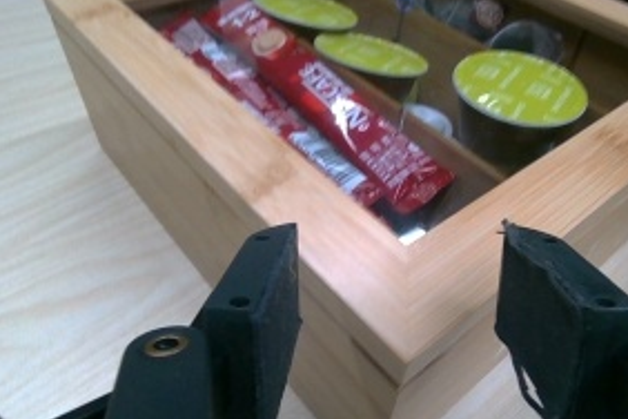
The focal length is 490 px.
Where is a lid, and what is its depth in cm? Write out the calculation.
Position in the image: (515, 88)
Edges: (453, 75), (586, 102)
Span in the image = √((586 - 453)² + (102 - 75)²) = 136 px
Real span ≈ 5.3 cm
Depth = focal length × real span / span in the image = 490 × 5.3 / 136 = 19.1 cm
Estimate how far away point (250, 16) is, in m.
0.22
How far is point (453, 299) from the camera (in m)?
0.12
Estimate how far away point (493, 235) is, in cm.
12.8
